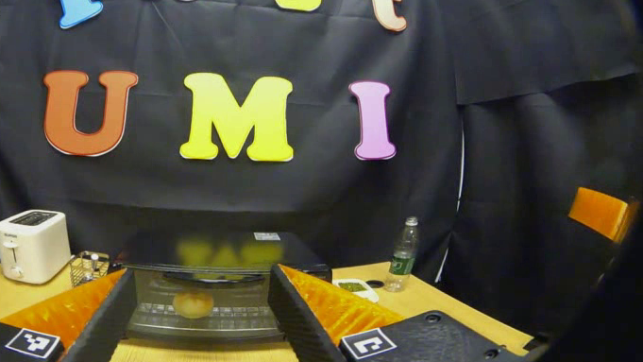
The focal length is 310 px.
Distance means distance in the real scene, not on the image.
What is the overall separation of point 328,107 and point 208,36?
18.18 inches

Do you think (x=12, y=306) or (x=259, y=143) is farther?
(x=259, y=143)

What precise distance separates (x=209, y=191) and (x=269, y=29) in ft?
2.034

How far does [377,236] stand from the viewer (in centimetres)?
104.1

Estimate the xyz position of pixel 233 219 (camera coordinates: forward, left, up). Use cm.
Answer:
(85.4, 25.1, -13.2)

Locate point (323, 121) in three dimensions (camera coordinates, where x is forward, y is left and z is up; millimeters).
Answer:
(953, -11, 212)

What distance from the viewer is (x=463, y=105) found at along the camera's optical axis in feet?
3.576

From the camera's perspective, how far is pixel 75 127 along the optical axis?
0.622 metres

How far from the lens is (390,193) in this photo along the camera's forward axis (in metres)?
1.046

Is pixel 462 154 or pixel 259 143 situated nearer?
pixel 259 143

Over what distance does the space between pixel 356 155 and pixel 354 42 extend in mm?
448

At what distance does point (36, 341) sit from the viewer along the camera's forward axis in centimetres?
4.7

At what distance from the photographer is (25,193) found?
55.9 centimetres

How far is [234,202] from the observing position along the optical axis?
33.67 inches

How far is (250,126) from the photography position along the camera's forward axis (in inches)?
34.09

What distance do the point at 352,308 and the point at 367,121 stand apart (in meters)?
0.937

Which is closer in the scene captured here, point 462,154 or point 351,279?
point 351,279
